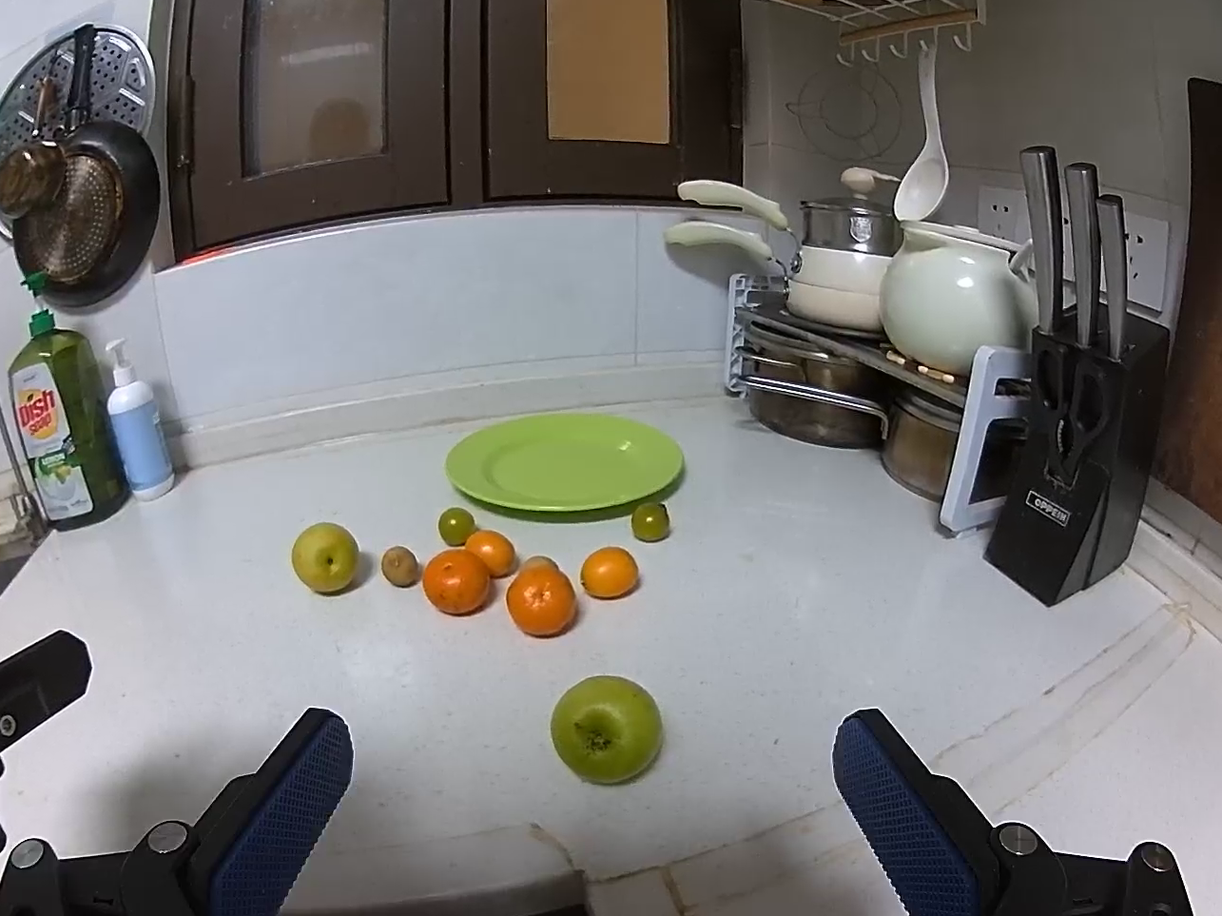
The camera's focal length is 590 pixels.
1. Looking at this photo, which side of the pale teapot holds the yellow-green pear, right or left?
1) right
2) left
2
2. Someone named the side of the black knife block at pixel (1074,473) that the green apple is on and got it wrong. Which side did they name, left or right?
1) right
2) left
1
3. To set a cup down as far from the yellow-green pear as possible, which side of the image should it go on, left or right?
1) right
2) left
1
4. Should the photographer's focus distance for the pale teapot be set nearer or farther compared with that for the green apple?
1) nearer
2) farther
2
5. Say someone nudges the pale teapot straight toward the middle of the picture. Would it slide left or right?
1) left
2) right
1
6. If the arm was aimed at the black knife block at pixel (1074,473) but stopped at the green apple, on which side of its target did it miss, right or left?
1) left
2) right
1
